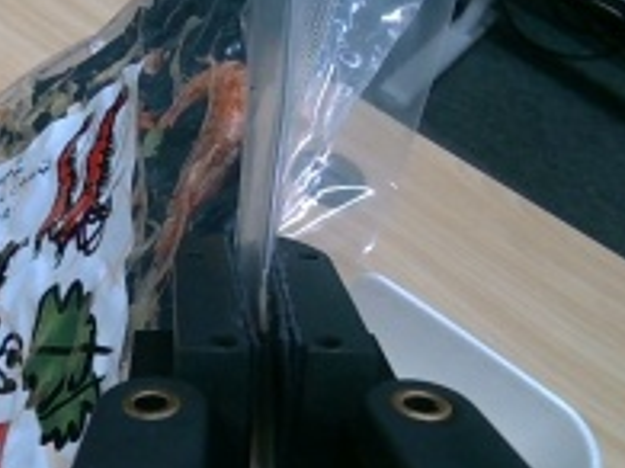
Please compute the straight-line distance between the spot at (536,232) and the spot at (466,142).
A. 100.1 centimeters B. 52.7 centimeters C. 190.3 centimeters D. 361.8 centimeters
A
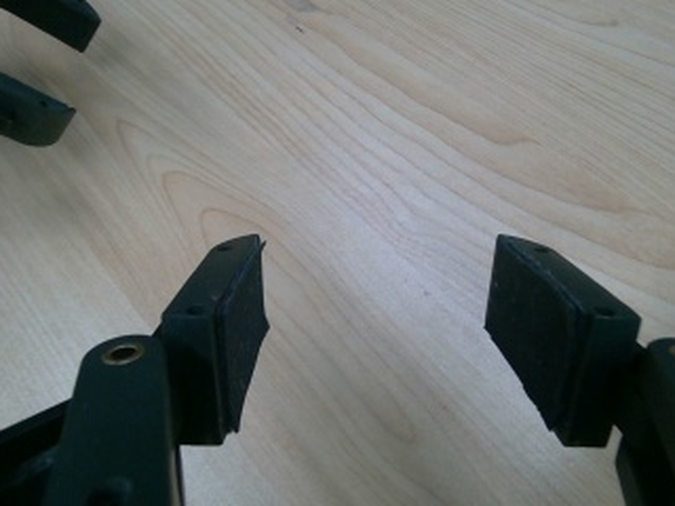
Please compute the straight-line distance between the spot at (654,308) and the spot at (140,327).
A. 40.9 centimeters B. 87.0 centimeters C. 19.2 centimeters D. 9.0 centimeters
C
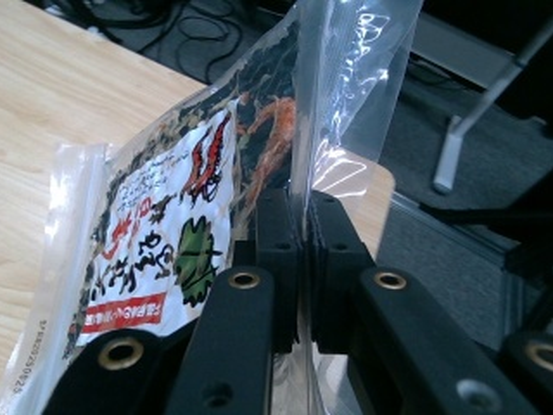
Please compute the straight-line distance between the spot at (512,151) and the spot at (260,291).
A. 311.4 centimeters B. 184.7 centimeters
B
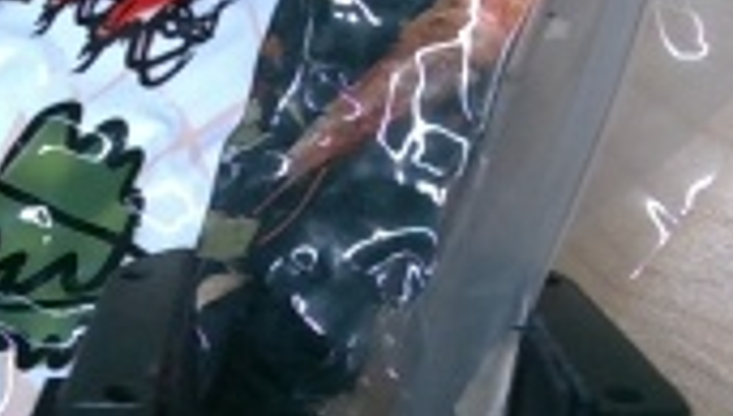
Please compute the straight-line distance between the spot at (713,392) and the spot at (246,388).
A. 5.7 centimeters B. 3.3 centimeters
A
